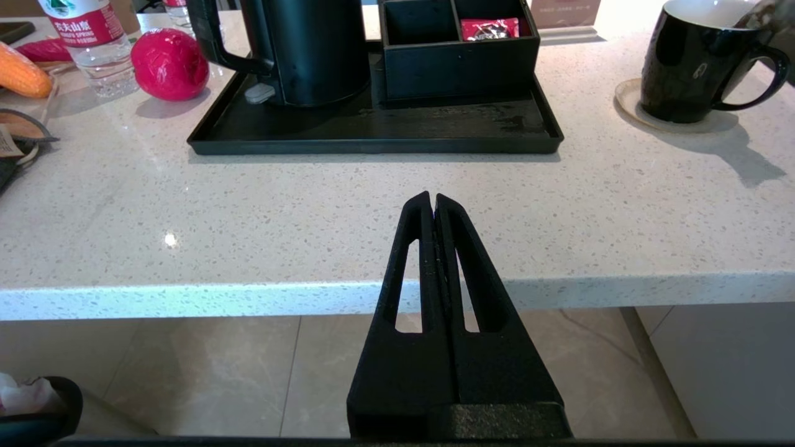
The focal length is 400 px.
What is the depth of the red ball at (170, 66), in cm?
42.8
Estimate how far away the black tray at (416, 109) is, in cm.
41.6
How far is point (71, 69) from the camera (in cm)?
54.5
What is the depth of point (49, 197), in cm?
35.5
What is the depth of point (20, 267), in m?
0.299
